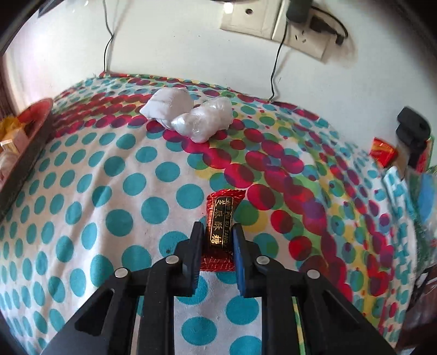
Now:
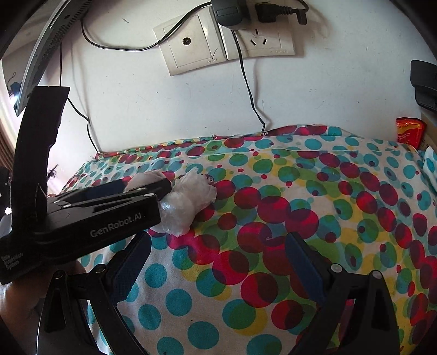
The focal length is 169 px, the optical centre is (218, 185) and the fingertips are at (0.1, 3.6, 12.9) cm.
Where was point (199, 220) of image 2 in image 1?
[215, 138]
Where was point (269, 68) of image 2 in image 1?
[297, 59]
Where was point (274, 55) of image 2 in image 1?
[305, 52]
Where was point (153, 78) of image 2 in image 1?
[202, 24]
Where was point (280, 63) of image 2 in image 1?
[306, 59]
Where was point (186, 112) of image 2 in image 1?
[215, 60]
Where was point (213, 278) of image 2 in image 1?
[224, 180]
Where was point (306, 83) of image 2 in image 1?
[318, 82]
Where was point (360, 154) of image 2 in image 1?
[338, 144]
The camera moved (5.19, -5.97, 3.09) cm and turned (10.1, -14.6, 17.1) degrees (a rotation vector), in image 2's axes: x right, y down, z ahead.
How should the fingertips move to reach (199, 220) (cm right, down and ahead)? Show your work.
Same point in image 1: (215, 138)
Lens distortion: small
Without the rotation = (215, 138) rotated by (-10.1, 14.6, -17.1) degrees = (248, 165)
Shift in y = 165 - 220 = -55 px
Pixels from centre = 165 - 185 = -20 px
Depth = (focal length * move down - pixels from centre * move ahead) / shift = (169 * (-5.97) - (-20) * 3.09) / (-55) = (-1008.93 - (-61.8)) / (-55) = -947.13 / (-55) = 17.2 cm
Right of the camera = (x - centre x) * depth / focal length = (199 - 218) * 17.2 / 169 = -1.9 cm
Down from the camera = (y - centre y) * depth / focal length = (220 - 185) * 17.2 / 169 = 3.6 cm
From the fingertips = (right, down, depth) - fingertips = (-1.9, 3.6, 17.2) - (0.1, 3.6, 12.9) = (-2.0, 0.0, 4.3) cm
Would closing now pinch that exact spot? no
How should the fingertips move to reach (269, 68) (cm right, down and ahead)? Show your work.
Same point in image 1: (297, 59)
Lens distortion: too large to triangulate
Estimated depth ~ 16.7 cm
Right of the camera ~ 6.5 cm
Down from the camera ~ -14.6 cm
From the fingertips = (right, down, depth) - fingertips = (6.5, -14.6, 16.7) - (0.1, 3.6, 12.9) = (6.4, -18.2, 3.8) cm
Would closing now pinch that exact spot? no
